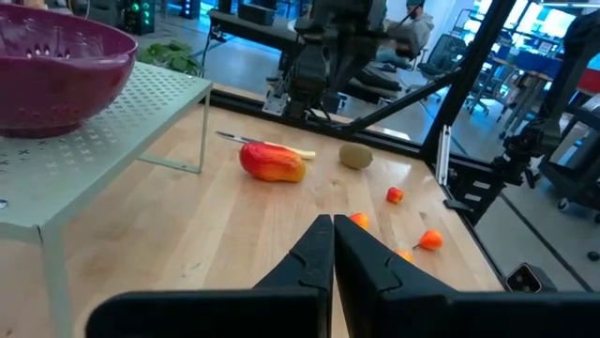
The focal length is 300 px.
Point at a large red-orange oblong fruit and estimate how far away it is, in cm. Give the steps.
Position in the image: (269, 162)
Edges: (239, 157), (305, 170)
Span in the image = √((305 - 239)² + (170 - 157)²) = 67 px
True span ≈ 11.5 cm
Distance from the camera = focal length × true span / span in the image = 300 × 11.5 / 67 = 51.5 cm
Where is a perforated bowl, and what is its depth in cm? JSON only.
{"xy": [69, 73], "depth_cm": 17.5}
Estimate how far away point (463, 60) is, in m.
0.69
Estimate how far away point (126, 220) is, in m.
0.38
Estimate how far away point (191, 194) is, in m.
0.45
